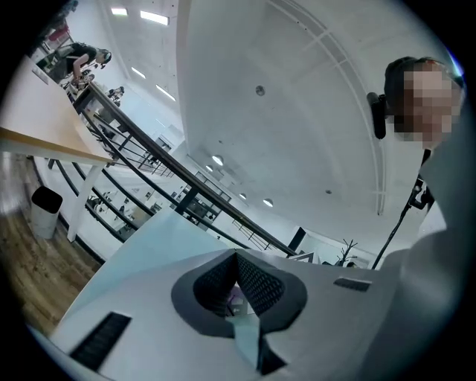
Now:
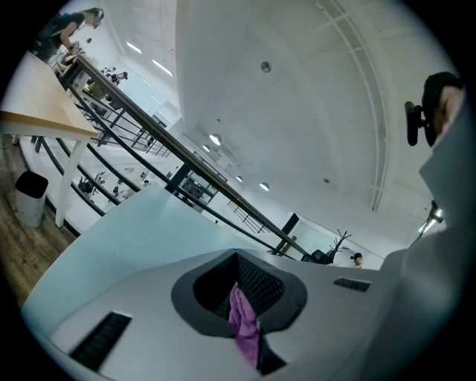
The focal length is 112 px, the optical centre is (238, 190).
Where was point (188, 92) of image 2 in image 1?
[190, 116]
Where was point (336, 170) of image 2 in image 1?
[337, 180]
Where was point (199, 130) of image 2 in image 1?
[202, 151]
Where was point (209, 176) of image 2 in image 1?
[212, 197]
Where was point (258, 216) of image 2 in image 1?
[262, 233]
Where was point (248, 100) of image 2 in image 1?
[246, 121]
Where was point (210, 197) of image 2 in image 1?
[215, 216]
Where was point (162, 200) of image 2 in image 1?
[173, 222]
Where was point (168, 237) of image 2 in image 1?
[181, 254]
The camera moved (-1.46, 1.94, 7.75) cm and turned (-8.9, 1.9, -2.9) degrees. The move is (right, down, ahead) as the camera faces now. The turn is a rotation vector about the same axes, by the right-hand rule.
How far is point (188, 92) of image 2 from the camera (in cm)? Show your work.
In image 1: (190, 116)
Lens distortion: too large to triangulate
Estimated depth ≈ 243.6 cm
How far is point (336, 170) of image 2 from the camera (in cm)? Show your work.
In image 1: (337, 180)
Lens distortion: too large to triangulate
Estimated depth ≈ 261.7 cm
